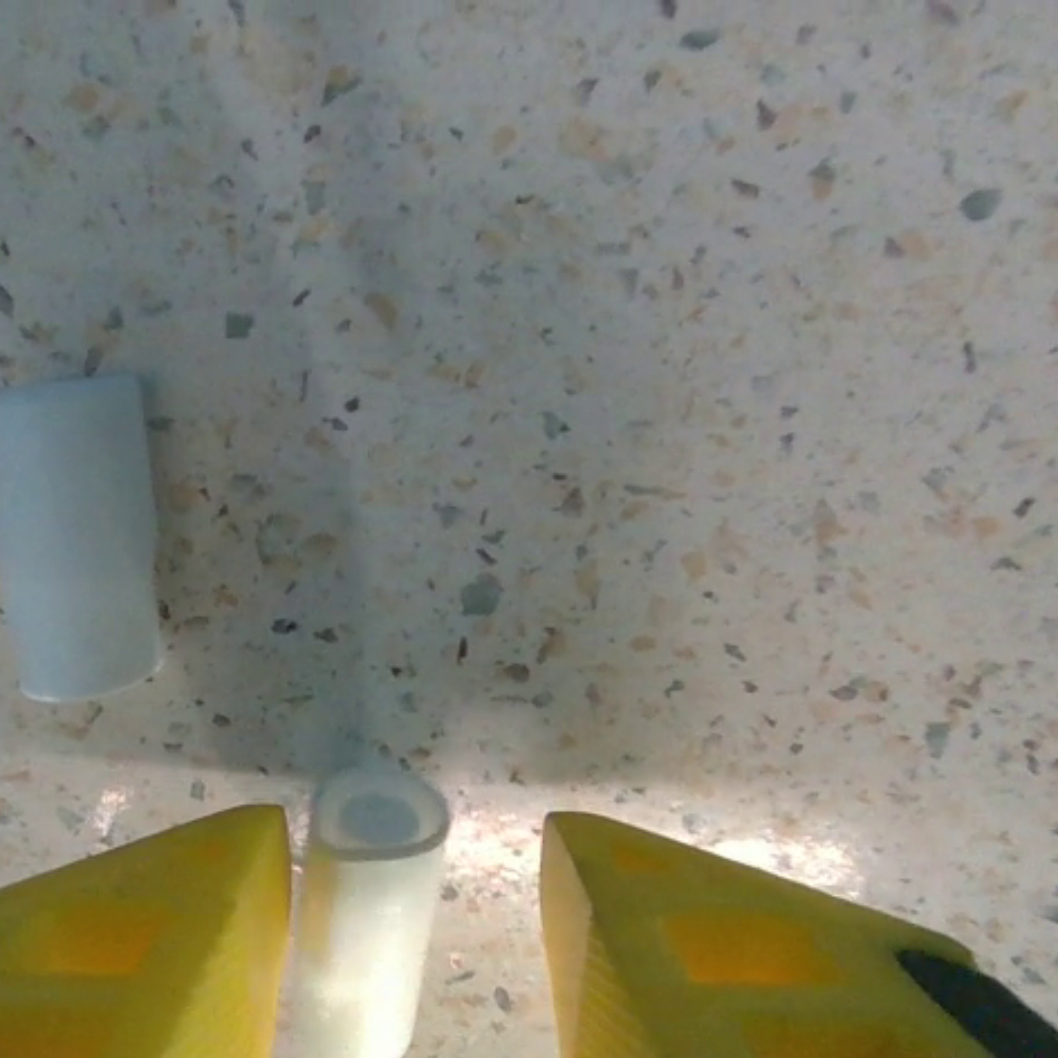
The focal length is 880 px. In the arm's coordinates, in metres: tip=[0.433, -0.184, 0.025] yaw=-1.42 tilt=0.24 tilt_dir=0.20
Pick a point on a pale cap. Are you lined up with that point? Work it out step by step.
Pale cap: pixel (368, 931)
Where the gripper would land: (413, 831)
Gap right in the picture ≈ -0.005 m
Gap up in the picture ≈ -0.011 m
Picture right, in the arm's axes = (cos(yaw), sin(yaw)) = (cos(-1.42), sin(-1.42)) = (0.150, -0.989)
Picture up, in the arm's axes = (-sin(yaw), cos(yaw)) = (0.989, 0.150)
Move = gap right · picture right + gap up · picture up = -0.005 · (0.150, -0.989) + (-0.011) · (0.989, 0.150) = (-0.012, 0.003) m
New position = tip + move = (0.433, -0.184) + (-0.012, 0.003) = (0.421, -0.181) m
Distance to move = √((-0.012)² + 0.003²) = 0.012 m
Lined up (within 0.02 m)? 0.012 < 0.02, so yes
